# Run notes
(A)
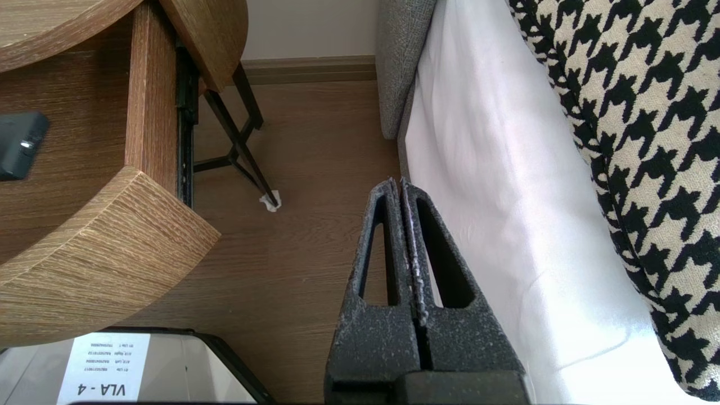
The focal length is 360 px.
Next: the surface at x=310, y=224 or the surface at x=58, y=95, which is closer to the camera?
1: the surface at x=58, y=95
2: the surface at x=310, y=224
1
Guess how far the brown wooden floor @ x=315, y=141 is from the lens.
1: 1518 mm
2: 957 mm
2
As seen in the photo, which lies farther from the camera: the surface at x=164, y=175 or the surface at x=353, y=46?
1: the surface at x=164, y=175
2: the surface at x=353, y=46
2
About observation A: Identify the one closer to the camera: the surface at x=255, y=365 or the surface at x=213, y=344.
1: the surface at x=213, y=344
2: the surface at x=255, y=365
1
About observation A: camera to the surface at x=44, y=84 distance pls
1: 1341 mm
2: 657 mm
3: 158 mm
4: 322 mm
4
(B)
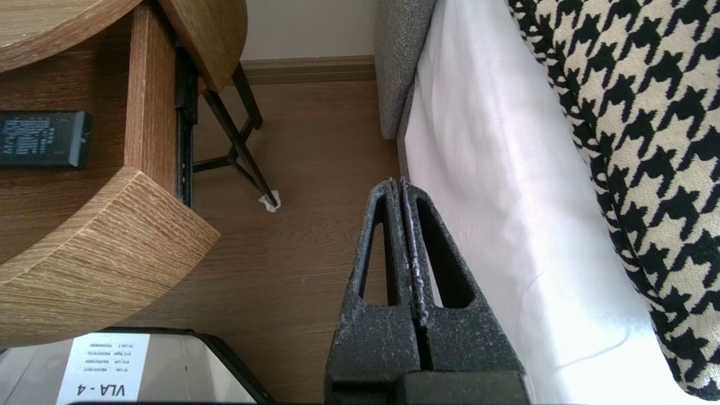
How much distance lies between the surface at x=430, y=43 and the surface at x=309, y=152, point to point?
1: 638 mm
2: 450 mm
1
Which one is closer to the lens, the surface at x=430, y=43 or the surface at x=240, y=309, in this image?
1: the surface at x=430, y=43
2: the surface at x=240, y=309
1
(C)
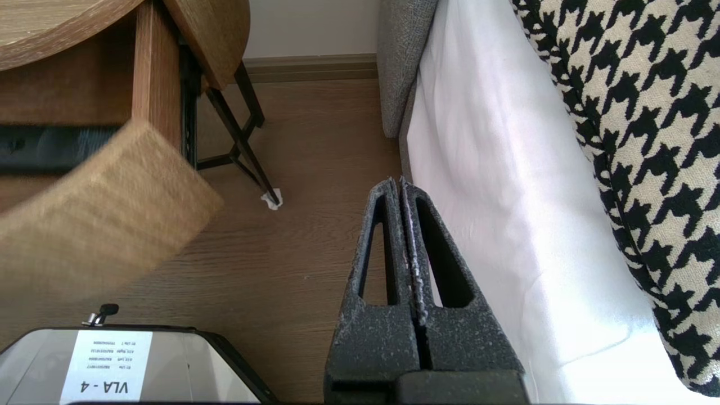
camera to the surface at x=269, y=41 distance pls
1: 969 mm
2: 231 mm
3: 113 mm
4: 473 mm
1
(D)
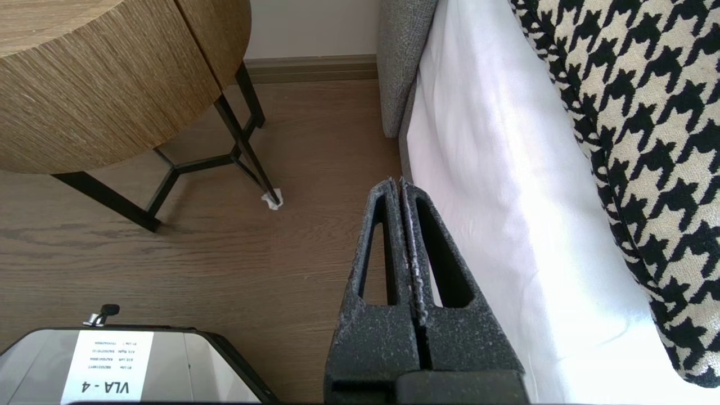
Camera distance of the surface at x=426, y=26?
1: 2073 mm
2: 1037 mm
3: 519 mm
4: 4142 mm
3
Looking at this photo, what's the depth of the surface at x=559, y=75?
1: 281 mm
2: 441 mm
1
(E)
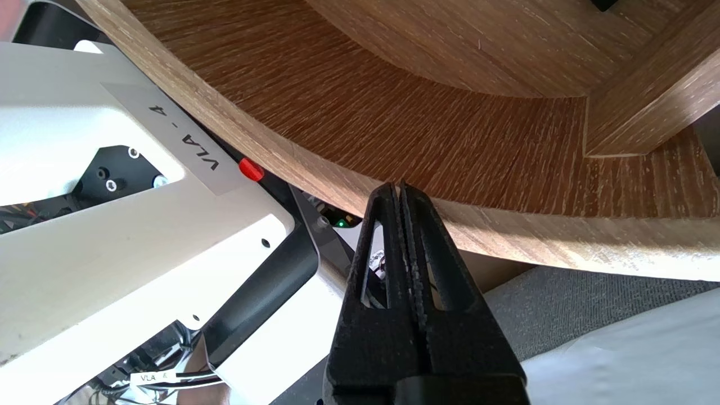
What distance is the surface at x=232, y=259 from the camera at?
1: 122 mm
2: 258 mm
2
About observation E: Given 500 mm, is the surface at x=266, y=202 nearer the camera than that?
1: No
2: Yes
2
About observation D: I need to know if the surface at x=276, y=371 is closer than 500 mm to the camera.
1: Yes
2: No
2
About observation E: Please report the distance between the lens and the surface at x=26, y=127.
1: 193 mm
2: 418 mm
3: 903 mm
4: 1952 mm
1
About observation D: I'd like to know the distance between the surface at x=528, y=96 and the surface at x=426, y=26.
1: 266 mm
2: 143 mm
1
